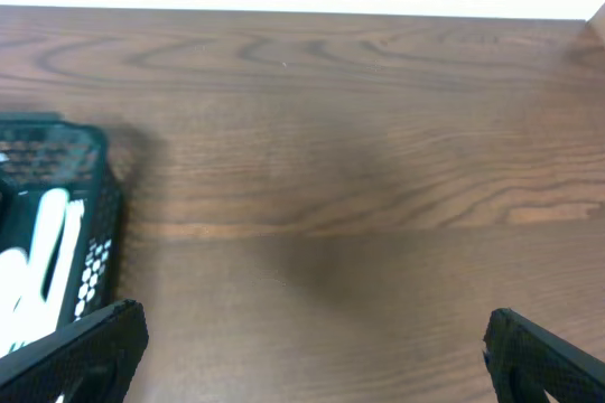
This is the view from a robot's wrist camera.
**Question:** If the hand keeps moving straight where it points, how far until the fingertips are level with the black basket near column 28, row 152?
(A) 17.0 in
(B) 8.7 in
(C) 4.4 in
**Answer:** B

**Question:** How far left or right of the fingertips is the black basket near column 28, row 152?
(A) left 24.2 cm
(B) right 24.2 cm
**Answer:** A

